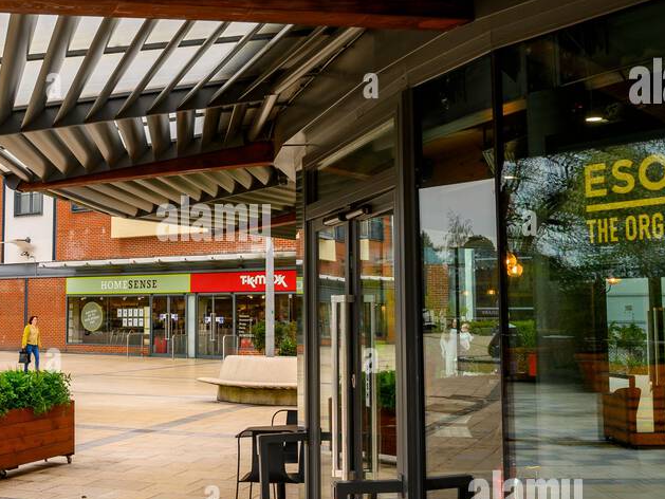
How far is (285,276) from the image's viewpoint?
86.9 ft

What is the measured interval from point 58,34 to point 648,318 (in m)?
3.00

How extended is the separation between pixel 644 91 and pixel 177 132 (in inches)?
160

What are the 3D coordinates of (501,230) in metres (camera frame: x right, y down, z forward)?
(0.69, -0.07, 3.46)

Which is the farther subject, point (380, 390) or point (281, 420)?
point (281, 420)

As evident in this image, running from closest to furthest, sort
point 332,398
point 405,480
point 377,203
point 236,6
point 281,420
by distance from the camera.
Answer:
point 236,6 < point 405,480 < point 377,203 < point 332,398 < point 281,420

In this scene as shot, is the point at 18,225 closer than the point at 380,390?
No

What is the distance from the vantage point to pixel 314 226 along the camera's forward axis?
5.69 m

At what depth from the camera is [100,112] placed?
5.19 m

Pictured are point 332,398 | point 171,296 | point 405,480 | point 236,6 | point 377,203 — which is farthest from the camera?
point 171,296

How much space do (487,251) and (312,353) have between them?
2488 millimetres

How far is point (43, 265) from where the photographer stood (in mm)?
30674

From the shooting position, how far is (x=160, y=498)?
23.8 ft

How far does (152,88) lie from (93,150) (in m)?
2.18

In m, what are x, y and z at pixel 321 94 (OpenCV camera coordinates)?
(-0.08, -0.98, 5.07)

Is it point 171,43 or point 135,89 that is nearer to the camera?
point 171,43

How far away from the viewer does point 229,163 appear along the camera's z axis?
6735mm

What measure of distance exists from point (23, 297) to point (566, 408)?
31.9 metres

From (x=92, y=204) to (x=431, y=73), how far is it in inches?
281

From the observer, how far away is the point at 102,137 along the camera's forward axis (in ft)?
21.6

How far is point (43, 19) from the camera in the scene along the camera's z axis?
12.7 ft

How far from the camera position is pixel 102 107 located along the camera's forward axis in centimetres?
515

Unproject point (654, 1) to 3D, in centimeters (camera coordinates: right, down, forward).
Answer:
(110, -86, 298)
